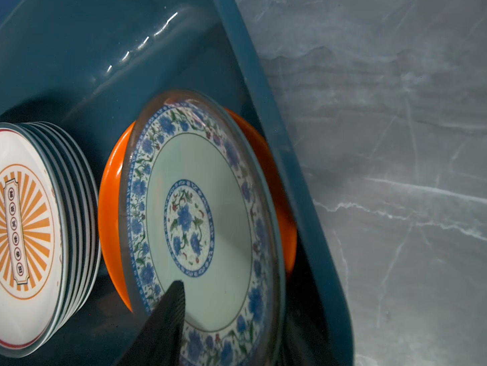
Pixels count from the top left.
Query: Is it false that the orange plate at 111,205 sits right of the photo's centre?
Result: yes
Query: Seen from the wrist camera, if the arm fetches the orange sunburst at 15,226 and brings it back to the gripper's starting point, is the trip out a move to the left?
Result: yes
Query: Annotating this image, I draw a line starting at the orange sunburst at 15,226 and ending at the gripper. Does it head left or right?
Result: right
